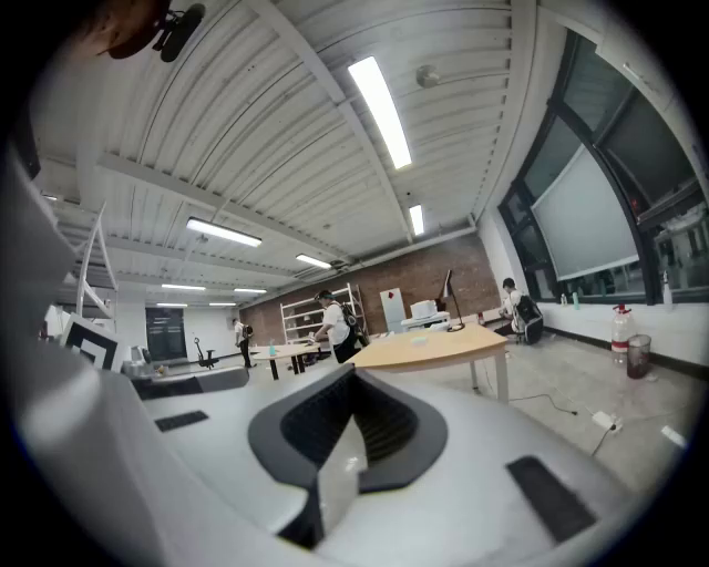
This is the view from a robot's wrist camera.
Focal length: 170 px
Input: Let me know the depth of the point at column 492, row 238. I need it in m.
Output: 3.25
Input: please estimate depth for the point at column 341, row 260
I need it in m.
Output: 5.31
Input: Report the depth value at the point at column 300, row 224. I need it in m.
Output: 3.07
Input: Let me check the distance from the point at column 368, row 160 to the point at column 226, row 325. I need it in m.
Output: 7.06
